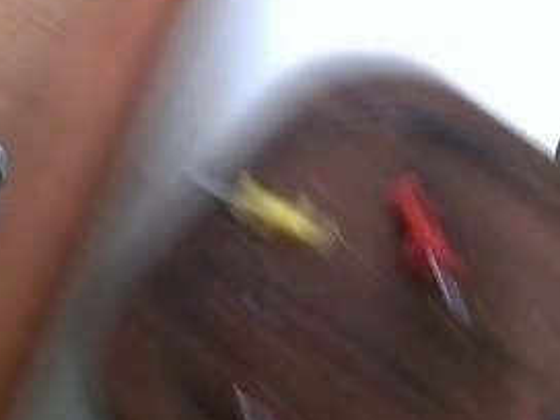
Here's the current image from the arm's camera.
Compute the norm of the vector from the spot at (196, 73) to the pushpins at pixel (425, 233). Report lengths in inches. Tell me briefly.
From the spot at (196, 73) to the pushpins at pixel (425, 233) it is 2.1 inches.
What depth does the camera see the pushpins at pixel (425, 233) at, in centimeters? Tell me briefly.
Seen from the camera, the pushpins at pixel (425, 233) lies at a depth of 15.0 centimeters.
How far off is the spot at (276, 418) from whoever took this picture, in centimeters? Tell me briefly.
The camera sees the spot at (276, 418) at a depth of 13.3 centimeters.
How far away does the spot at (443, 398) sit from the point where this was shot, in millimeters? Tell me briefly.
Looking through the camera, the spot at (443, 398) is about 139 millimeters away.
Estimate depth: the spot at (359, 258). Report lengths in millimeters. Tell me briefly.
In this image, the depth of the spot at (359, 258) is roughly 147 millimeters.
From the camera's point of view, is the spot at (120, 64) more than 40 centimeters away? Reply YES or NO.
NO.
